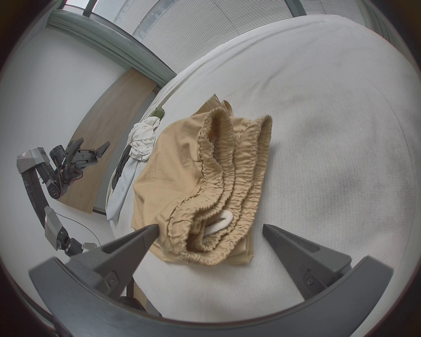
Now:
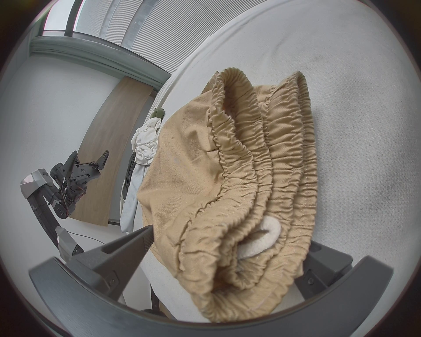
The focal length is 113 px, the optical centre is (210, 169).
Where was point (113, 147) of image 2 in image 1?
[108, 137]
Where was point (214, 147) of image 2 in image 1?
[199, 159]
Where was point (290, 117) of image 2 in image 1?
[250, 149]
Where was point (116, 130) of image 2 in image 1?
[114, 119]
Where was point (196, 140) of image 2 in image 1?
[188, 150]
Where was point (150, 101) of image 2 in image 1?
[151, 96]
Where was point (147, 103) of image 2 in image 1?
[148, 98]
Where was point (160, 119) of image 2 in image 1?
[159, 119]
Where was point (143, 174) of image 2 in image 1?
[135, 167]
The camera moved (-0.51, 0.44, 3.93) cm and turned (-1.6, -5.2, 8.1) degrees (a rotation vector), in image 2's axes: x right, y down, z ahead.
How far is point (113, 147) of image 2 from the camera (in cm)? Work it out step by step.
In image 1: (108, 137)
Lens distortion: too large to triangulate
Depth by eye ≈ 78.0 cm
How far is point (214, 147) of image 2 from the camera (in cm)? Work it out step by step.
In image 1: (199, 159)
Lens distortion: small
With the camera's turn undone = (199, 159) rotated by (1.6, 5.2, -8.1) degrees = (208, 157)
Shift in y = 157 - 147 = 10 px
Pixels from centre = 157 - 169 = -12 px
Depth = (focal length * move down - pixels from centre * move ahead) / shift = (113 * 0.44 - (-12) * 3.93) / 10 = (49.72 - (-47.16)) / 10 = 96.88 / 10 = 9.7 cm
